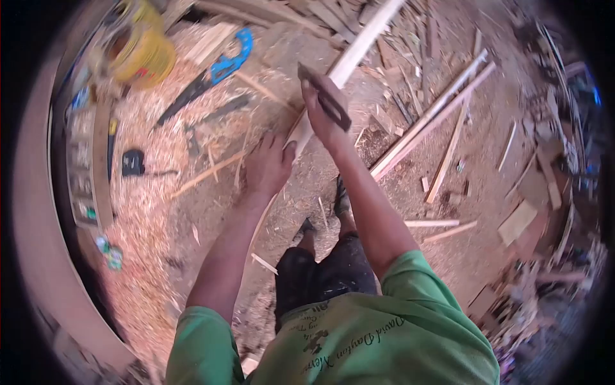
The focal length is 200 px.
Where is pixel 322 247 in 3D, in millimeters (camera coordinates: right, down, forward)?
(62, 341, 1307)

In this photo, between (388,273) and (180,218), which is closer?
(388,273)

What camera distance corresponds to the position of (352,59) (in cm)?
40.7

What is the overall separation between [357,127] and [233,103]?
0.321 metres

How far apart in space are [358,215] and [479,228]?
196.8 cm

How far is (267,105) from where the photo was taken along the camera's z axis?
0.423m

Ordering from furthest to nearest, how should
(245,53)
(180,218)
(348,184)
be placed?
(180,218)
(245,53)
(348,184)

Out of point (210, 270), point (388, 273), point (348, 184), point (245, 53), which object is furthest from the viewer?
point (245, 53)

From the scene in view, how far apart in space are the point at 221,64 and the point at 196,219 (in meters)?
0.420

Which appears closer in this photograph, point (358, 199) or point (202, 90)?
point (358, 199)

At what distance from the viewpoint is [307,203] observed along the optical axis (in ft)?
1.665

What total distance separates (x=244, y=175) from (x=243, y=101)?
7.30 inches

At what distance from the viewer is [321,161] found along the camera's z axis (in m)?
0.495

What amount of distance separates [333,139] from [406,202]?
121.4 centimetres

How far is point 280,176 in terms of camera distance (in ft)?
1.319

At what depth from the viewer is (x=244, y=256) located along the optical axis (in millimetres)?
326

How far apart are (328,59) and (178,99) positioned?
0.415 metres

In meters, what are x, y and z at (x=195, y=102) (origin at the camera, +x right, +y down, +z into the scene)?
(-0.307, -0.246, 0.403)

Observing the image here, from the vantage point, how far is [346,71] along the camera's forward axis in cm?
41.2

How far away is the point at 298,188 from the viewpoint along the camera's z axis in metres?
0.492

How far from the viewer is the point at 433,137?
124.0 cm

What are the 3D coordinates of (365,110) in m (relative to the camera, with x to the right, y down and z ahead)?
(0.138, -0.230, 0.470)

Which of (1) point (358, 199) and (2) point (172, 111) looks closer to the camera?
(1) point (358, 199)
